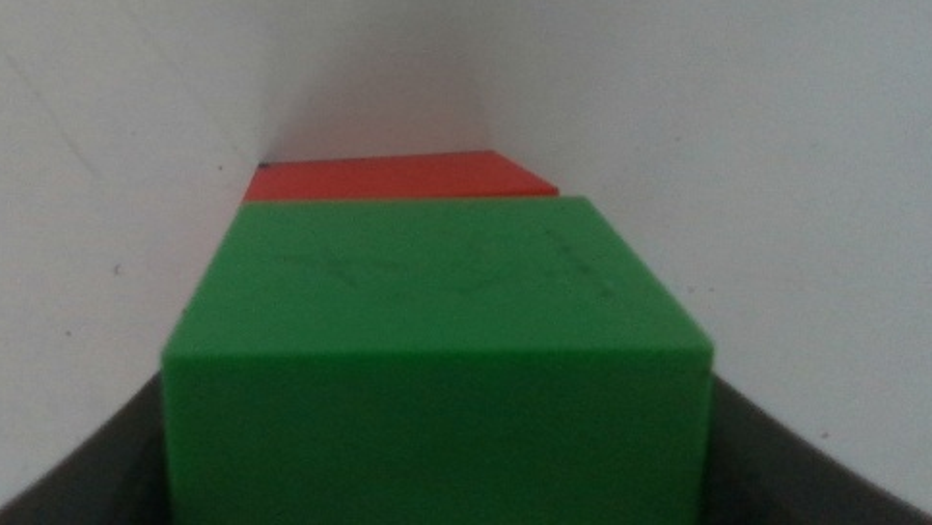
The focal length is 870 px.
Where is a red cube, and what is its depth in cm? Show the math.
Location: (396, 176)
Edge pixels: (251, 180), (530, 173)
Size in pixels = √((530 − 251)² + (180 − 173)²) = 279 px
Physical size ≈ 5.5 cm
Distance from the camera = focal length × physical size ÷ size in pixels = 870 × 5.5 ÷ 279 = 17.2 cm
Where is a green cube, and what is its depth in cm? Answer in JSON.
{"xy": [438, 352], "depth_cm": 7.9}
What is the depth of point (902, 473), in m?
0.196
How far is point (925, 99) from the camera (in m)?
0.182
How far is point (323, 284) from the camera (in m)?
0.094
